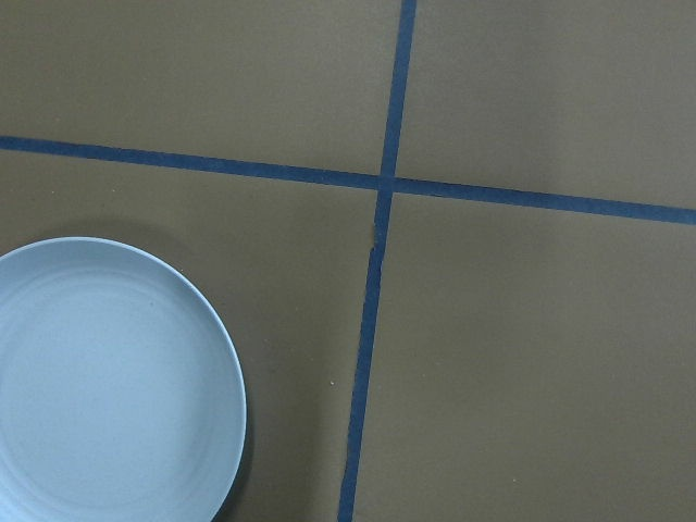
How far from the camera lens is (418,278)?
34.7 cm

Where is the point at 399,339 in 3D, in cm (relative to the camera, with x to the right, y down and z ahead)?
(3.5, 5.6, 34.7)

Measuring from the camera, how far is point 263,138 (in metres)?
0.35

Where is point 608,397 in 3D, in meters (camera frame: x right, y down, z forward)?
(0.174, 0.093, 0.338)

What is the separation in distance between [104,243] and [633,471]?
0.39m

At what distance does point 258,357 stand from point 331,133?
0.542ft

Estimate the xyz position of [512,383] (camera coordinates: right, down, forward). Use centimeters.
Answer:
(11.1, 8.4, 34.2)

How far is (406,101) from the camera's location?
349mm

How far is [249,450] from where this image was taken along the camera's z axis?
35.2 cm

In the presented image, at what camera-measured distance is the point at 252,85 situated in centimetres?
35.6

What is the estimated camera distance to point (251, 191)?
355 millimetres

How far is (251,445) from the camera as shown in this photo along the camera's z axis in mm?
352

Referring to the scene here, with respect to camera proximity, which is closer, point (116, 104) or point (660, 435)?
point (660, 435)

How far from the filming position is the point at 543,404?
0.34m

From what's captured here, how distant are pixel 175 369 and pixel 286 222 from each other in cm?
12.8

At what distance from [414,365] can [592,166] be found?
0.18 m

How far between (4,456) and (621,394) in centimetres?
43.0

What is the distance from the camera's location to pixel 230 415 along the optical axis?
0.34m

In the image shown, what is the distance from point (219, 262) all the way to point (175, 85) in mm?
131

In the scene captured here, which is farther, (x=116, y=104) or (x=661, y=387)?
(x=116, y=104)
